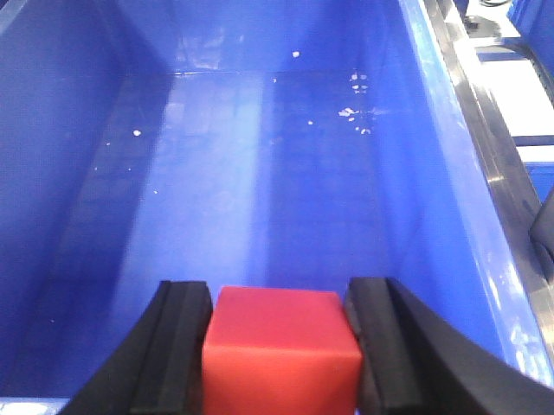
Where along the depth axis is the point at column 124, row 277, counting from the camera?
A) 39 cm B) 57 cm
A) 39 cm
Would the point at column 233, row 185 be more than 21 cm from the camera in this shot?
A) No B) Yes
B) Yes
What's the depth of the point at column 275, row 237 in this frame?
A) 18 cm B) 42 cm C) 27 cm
B) 42 cm
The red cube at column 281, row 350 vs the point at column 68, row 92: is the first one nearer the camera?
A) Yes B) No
A) Yes
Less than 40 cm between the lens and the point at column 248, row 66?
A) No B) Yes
A) No
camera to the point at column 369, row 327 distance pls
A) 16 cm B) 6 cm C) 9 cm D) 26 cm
C) 9 cm
